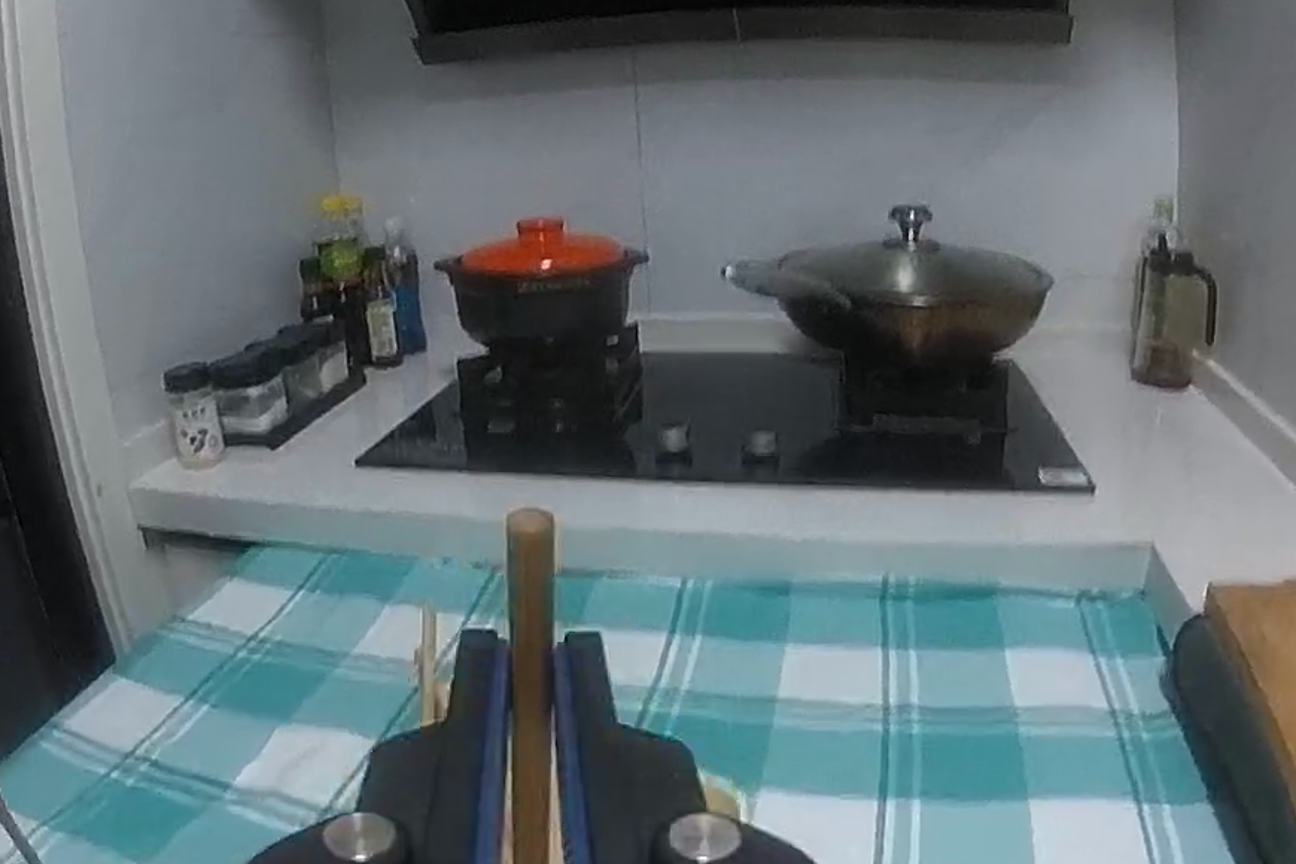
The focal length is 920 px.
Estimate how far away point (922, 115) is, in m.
1.11
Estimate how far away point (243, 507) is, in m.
0.91
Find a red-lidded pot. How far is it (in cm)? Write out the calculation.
Location: (535, 286)
Endpoints: (454, 287), (632, 272)
Span in pixels = √((632 - 454)² + (287 - 272)²) = 179 px
Actual span ≈ 20.4 cm
Depth = focal length · actual span / span in pixels = 920 · 20.4 / 179 = 104.8 cm
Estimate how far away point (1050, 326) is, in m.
1.14
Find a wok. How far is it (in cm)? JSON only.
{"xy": [907, 300], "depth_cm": 81.6}
